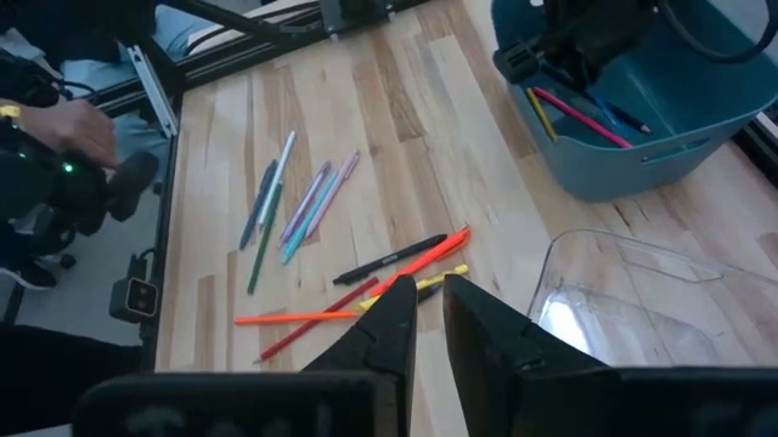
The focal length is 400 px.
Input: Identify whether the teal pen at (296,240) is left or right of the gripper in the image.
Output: Looks like left.
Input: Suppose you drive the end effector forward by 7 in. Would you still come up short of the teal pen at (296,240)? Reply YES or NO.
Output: YES
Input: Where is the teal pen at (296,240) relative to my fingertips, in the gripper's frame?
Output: Shift 5.2 in to the left, 5.8 in down and 14.6 in forward.
